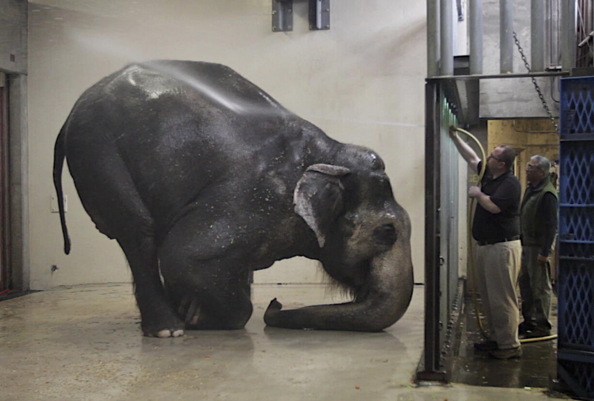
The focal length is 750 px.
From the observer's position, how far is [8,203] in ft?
20.8

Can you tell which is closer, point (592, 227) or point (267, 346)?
point (592, 227)

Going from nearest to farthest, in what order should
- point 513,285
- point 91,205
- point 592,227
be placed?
point 592,227 → point 513,285 → point 91,205

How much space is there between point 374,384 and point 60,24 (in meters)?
3.96

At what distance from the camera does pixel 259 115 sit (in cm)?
507

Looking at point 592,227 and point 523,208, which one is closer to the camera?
point 592,227

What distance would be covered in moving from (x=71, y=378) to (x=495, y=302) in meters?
2.29

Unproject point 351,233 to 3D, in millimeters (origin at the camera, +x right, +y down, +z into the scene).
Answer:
(350, 213, 4801)

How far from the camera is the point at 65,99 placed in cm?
584

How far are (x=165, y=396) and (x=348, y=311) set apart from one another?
5.33 feet

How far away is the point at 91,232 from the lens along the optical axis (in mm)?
5812

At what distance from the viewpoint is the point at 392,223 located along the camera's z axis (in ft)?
15.8

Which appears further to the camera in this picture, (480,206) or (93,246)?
(93,246)

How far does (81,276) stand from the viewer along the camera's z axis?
237 inches

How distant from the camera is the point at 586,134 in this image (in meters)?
3.28

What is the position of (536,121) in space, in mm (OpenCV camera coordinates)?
(2752, -912, 8609)

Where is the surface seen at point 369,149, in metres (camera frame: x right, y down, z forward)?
(0.49, -0.35, 5.07)

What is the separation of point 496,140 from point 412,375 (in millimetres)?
5288

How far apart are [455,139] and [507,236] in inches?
29.8

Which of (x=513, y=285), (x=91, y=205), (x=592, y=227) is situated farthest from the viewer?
(x=91, y=205)

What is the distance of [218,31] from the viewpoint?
5836 mm

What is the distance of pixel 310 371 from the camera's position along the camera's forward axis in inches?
150

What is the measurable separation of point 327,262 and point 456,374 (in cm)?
136
